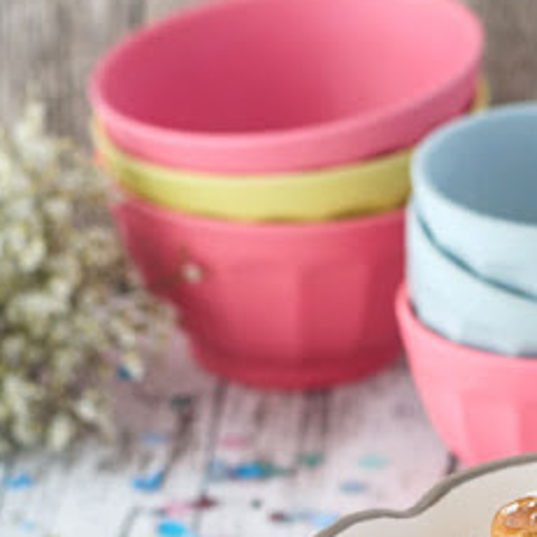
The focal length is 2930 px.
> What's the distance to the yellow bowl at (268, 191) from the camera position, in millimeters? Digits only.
1030
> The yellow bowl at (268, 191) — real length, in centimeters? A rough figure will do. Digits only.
13
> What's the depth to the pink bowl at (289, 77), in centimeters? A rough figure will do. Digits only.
112
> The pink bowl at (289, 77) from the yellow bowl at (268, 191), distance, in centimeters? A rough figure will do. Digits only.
11
